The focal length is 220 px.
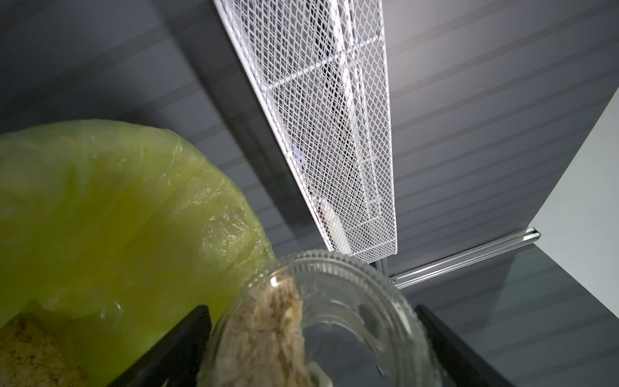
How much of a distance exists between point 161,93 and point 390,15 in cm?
30.0

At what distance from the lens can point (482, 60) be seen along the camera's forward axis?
319mm

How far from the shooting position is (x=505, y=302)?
23.95 inches

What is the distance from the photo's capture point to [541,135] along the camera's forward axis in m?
0.435

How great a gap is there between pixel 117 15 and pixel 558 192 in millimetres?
927

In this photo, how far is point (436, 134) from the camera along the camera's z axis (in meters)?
0.389

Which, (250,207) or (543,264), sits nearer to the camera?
(250,207)

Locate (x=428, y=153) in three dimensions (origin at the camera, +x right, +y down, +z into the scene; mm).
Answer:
(228, -71, 413)

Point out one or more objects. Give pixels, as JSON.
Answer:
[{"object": "yellow-green bag", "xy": [117, 218]}, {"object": "held jar", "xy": [352, 301]}]

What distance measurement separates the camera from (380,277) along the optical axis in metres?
0.079

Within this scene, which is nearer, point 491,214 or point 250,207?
point 250,207

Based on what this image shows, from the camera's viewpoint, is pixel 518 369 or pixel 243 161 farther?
pixel 518 369

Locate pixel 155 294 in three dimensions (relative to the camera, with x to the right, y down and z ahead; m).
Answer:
(-0.150, 0.092, 0.211)

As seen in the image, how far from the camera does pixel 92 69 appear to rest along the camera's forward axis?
248 mm

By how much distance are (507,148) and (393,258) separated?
369mm

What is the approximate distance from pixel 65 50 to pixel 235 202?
9.50 inches

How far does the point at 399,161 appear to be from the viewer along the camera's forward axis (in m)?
0.415

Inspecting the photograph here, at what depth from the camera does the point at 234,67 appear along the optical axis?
0.893 feet
